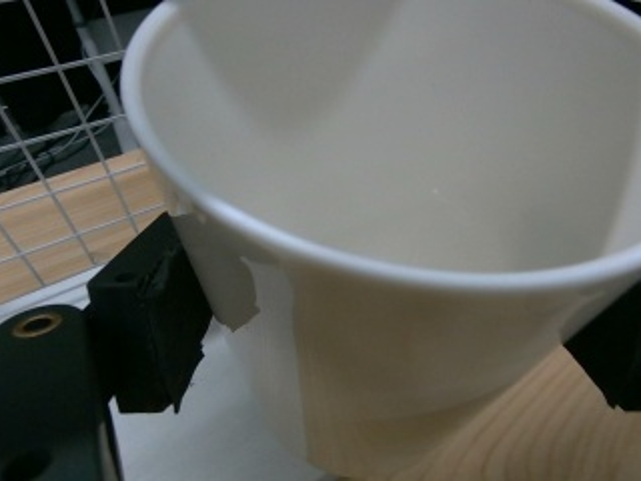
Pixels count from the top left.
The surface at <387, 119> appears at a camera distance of 10.7 centimetres.
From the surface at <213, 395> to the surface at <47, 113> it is 204.2 centimetres.
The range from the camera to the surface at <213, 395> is 17.1 centimetres.
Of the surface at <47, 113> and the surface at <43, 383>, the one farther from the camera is the surface at <47, 113>.
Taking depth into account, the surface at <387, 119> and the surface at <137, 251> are 6.4 centimetres apart.
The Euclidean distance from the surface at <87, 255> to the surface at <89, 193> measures 6.7 centimetres.
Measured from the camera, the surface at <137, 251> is 8.2 centimetres away.
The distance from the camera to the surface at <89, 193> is 30.1 centimetres.
